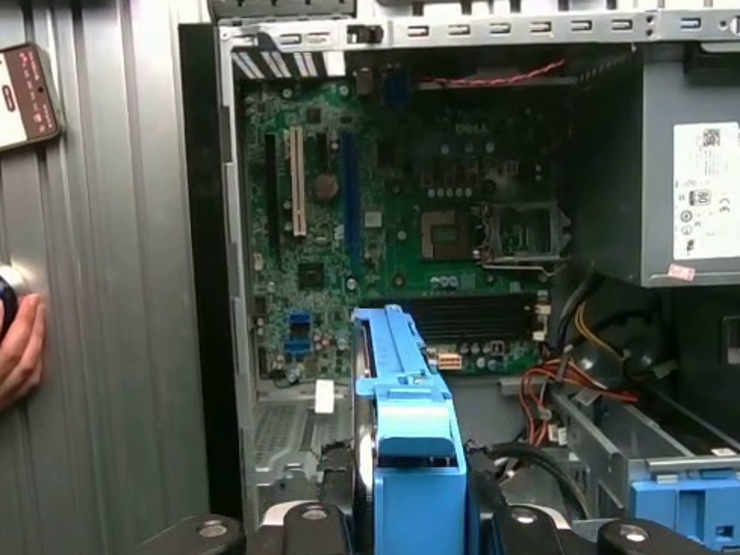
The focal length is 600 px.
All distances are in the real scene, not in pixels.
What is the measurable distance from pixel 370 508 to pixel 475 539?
2.6 centimetres

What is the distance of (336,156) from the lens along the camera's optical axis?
1.549ft

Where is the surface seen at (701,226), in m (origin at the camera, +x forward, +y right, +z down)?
(0.349, 0.193, -0.030)

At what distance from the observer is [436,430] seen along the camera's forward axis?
5.41 inches

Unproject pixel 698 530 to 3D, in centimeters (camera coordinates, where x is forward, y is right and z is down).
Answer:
(37.0, 20.0, 15.4)

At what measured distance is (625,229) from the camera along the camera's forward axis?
0.369m

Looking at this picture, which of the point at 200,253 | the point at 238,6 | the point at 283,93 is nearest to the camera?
the point at 200,253

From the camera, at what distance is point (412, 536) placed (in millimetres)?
136

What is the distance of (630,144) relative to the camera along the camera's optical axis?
356mm

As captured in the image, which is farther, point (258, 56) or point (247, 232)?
point (247, 232)

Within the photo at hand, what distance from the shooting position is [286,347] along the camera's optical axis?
1.611 ft

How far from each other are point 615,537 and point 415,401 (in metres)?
0.057

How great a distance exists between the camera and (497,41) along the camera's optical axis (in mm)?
316

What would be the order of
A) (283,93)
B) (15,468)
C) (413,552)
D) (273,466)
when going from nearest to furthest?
(413,552) < (273,466) < (283,93) < (15,468)

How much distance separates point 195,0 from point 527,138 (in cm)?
28.8

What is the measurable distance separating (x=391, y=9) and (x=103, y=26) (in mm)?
233

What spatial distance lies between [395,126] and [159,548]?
409 mm

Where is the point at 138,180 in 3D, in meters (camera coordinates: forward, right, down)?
(0.489, -0.192, -0.080)

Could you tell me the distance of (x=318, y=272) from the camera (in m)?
0.486

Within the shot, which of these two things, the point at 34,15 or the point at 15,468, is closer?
the point at 34,15

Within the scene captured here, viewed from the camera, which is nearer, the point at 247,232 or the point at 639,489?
the point at 639,489

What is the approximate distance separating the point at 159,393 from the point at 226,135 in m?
0.281

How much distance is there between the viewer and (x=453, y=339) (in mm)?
493
